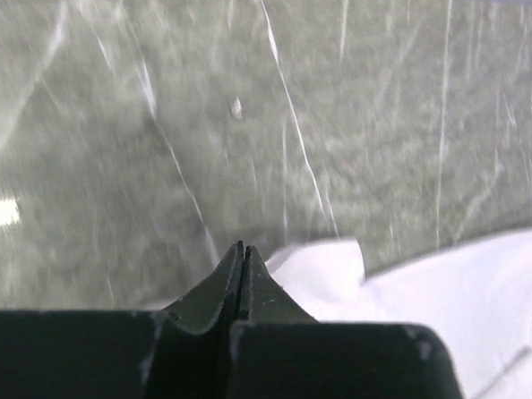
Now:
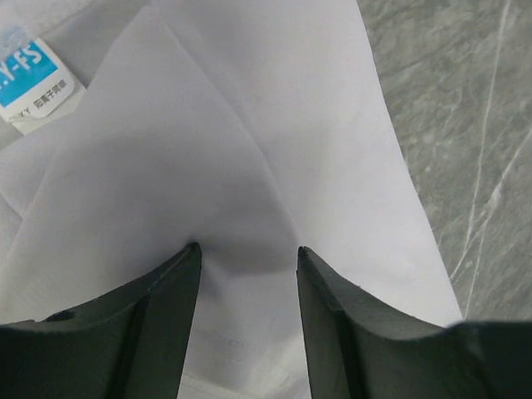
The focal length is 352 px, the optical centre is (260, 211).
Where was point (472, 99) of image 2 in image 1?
[428, 192]
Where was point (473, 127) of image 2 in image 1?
[430, 209]
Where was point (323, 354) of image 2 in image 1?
on the gripper
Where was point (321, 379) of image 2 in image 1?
on the gripper
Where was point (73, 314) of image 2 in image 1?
on the gripper
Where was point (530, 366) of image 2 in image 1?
on the gripper
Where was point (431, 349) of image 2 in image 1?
on the gripper
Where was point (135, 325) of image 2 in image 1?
on the gripper
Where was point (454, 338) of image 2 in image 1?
on the gripper
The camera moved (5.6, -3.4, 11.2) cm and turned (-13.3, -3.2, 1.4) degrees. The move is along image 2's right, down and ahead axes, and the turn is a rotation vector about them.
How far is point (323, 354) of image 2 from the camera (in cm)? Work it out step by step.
Same point in image 1: it moves with the camera, so can't triangulate
Depth ~ 8.4 cm
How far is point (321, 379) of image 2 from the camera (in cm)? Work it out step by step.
Same point in image 1: it moves with the camera, so can't triangulate
Depth ~ 8.8 cm
